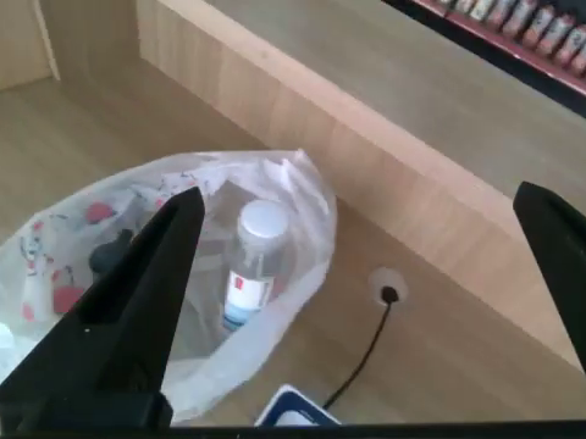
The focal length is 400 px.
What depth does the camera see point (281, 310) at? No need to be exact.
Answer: 36 cm, roughly.
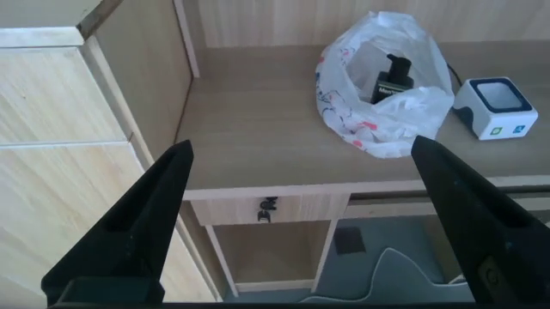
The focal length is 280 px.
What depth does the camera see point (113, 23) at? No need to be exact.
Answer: 31 cm, roughly.
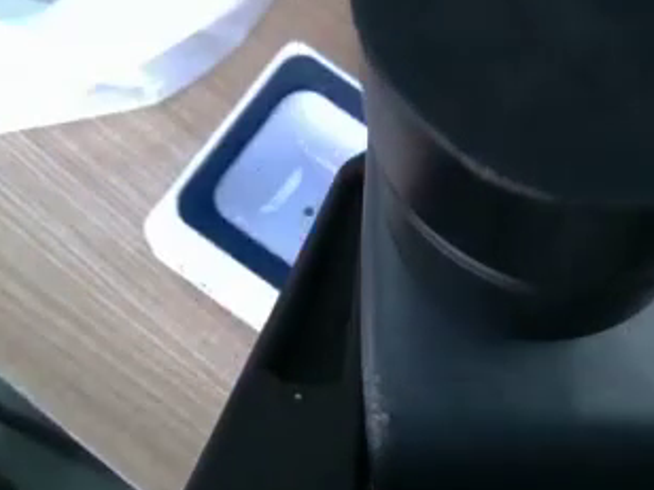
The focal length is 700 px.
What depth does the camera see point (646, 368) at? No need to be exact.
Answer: 7 cm, roughly.
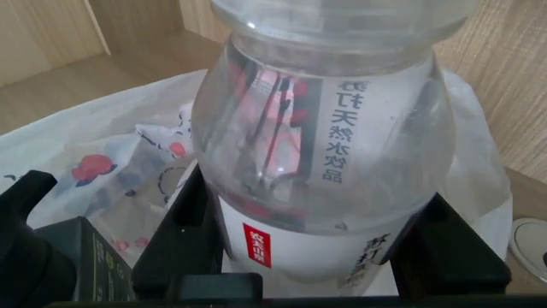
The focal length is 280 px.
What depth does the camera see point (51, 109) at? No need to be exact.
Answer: 30 cm, roughly.
